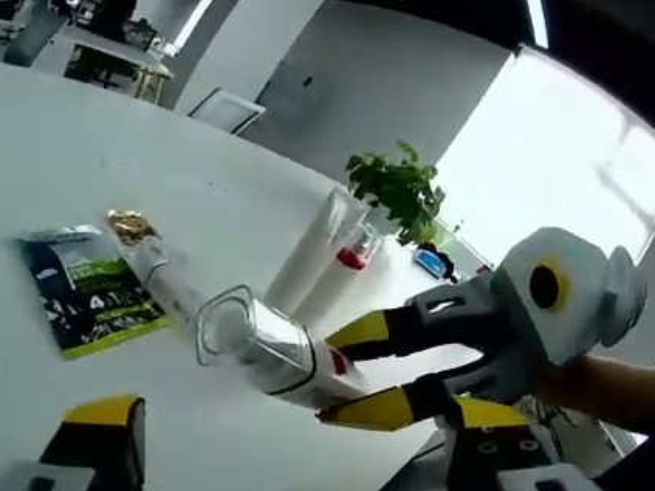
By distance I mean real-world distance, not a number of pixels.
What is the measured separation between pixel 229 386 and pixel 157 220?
0.271 metres

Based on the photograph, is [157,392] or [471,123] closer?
[157,392]

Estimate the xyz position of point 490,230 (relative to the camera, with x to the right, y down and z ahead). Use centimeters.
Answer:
(126.0, -12.6, 230.8)

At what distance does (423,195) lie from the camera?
106.9 centimetres

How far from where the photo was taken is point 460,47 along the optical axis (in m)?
2.452

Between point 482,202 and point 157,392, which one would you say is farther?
point 482,202

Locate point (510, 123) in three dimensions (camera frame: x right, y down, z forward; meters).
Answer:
(1.502, -0.990, 2.228)

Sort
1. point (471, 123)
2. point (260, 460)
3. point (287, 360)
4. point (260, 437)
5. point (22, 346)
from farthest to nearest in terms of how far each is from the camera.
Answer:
point (471, 123) > point (260, 437) > point (260, 460) > point (22, 346) > point (287, 360)

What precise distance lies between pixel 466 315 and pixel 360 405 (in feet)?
0.289

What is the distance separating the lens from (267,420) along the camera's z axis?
0.268 meters

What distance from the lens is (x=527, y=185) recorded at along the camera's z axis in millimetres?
2137

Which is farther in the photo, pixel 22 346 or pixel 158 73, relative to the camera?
pixel 158 73

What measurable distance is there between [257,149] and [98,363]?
1.185m

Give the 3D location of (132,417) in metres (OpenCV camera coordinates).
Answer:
(-0.059, 0.054, 0.078)

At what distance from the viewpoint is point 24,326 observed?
0.170 metres

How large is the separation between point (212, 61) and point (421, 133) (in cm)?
191.8

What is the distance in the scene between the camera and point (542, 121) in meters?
2.054

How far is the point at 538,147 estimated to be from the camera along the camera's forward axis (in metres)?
2.084

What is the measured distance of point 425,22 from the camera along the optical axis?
2638 millimetres

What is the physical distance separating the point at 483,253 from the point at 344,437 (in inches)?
92.53

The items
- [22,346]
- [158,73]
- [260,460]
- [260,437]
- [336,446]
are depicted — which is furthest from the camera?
[158,73]

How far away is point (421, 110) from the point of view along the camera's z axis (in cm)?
264.6

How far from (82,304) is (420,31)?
3.477 metres
